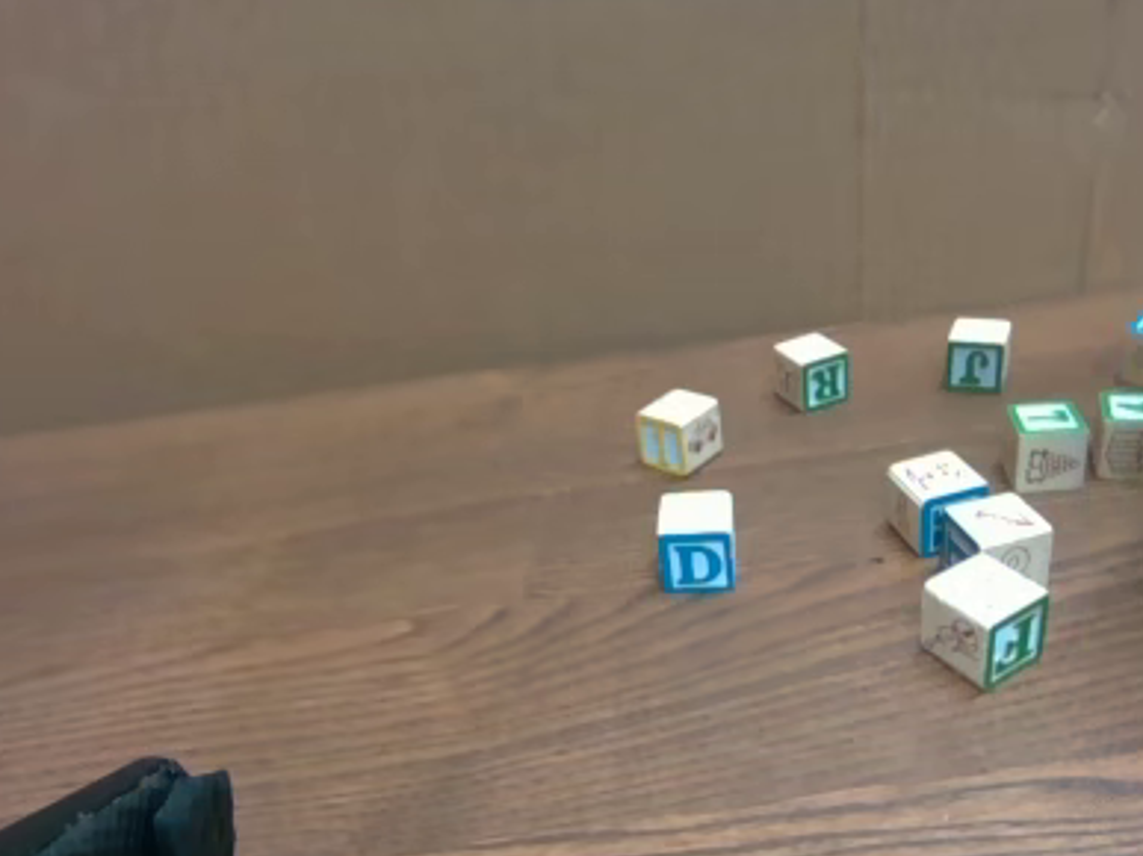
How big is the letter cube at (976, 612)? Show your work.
Real size: about 4.7 cm
Opposite edges: (929, 579), (1040, 657)
Size in pixels = sqrt((1040 - 929)^2 + (657 - 579)^2) = 136 px
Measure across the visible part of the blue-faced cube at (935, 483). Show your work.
Real size: about 3.9 cm
Opposite edges: (896, 529), (957, 458)
Size in pixels = sqrt((957 - 896)^2 + (529 - 458)^2) = 94 px
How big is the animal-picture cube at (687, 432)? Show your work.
Real size: about 4.1 cm
Opposite edges: (639, 432), (722, 432)
Size in pixels = 722 - 639 = 83 px
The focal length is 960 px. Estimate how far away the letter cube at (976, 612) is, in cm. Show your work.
Depth = focal length * real size / size in pixels = 960 * 4.7 / 136 = 33.2 cm
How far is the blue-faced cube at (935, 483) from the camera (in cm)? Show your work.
Depth = focal length * real size / size in pixels = 960 * 3.9 / 94 = 39.8 cm
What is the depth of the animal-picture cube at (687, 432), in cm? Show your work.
Depth = focal length * real size / size in pixels = 960 * 4.1 / 83 = 47.4 cm
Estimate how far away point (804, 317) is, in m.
0.632
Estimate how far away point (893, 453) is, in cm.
47.2
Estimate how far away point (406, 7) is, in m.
0.532
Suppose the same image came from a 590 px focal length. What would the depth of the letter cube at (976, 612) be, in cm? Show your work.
Depth = focal length * real size / size in pixels = 590 * 4.7 / 136 = 20.4 cm
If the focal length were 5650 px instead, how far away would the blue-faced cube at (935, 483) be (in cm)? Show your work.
Depth = focal length * real size / size in pixels = 5650 * 3.9 / 94 = 234.4 cm
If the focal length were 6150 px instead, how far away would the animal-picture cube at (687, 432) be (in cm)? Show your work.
Depth = focal length * real size / size in pixels = 6150 * 4.1 / 83 = 303.8 cm
